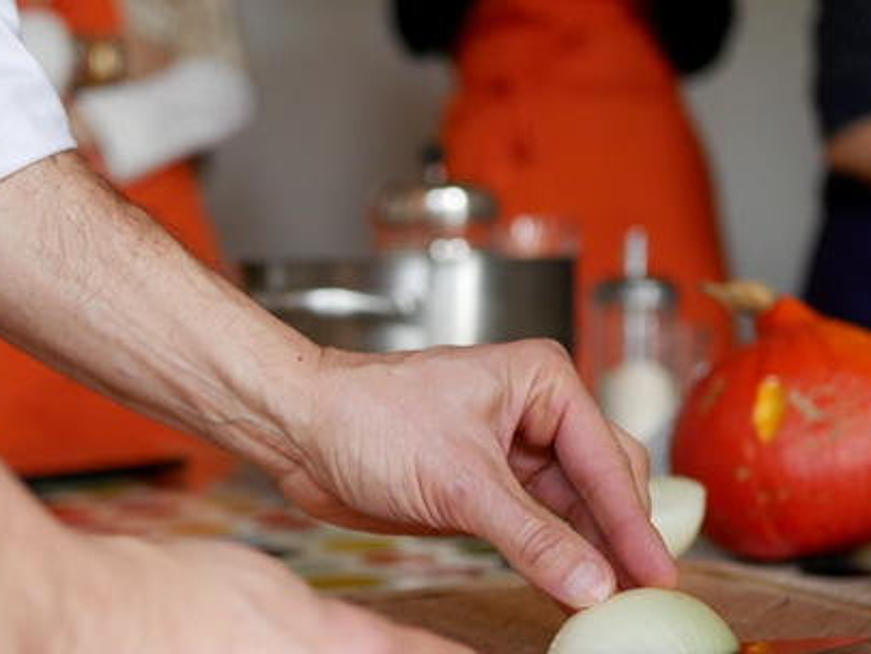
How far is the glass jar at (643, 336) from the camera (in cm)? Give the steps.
Edge pixels: (643, 229), (653, 473)
Actual span ~ 23.4 cm
Apparent span = sqrt((653 - 643)**2 + (473 - 229)**2) = 244 px
Focal length ~ 1300 px
Depth = focal length * actual span / apparent span = 1300 * 23.4 / 244 = 124.7 cm
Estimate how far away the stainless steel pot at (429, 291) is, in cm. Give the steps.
Edge pixels: (246, 291), (573, 287)
Actual span ~ 25.6 cm
Apparent span = sqrt((573 - 246)**2 + (291 - 287)**2) = 327 px
Depth = focal length * actual span / apparent span = 1300 * 25.6 / 327 = 101.8 cm
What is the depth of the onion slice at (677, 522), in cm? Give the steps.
Edge pixels: (677, 476), (677, 559)
Actual span ~ 5.0 cm
Apparent span = 559 - 476 = 83 px
Depth = focal length * actual span / apparent span = 1300 * 5.0 / 83 = 78.3 cm
